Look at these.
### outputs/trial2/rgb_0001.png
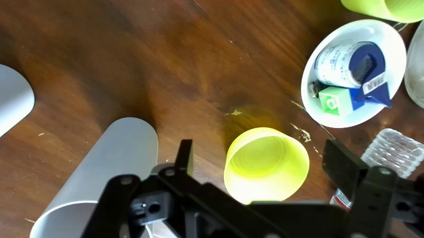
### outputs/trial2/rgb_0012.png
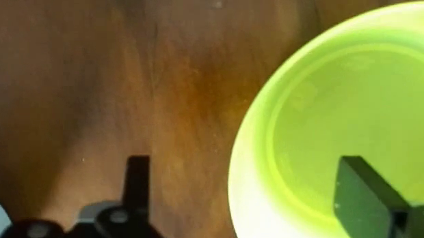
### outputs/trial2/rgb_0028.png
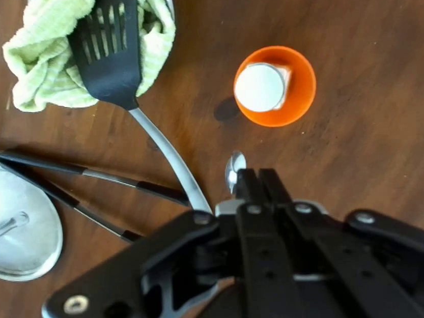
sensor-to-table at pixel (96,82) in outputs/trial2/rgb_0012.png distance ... 21.2 centimeters
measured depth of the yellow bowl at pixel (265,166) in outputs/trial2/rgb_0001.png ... 38.4 centimeters
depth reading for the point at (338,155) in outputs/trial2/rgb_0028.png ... 46.3 centimeters
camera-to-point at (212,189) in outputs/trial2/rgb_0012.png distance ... 22.7 centimeters
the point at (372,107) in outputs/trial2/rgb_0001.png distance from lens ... 31.3 centimeters
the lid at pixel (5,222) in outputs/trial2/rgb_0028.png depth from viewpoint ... 54.3 centimeters
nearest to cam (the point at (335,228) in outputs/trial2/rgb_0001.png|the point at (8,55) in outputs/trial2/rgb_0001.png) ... the point at (335,228) in outputs/trial2/rgb_0001.png
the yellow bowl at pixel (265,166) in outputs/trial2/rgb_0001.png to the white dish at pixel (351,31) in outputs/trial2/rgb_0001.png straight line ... 21.7 centimeters
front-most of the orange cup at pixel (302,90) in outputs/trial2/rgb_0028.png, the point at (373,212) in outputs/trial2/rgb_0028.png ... the point at (373,212) in outputs/trial2/rgb_0028.png
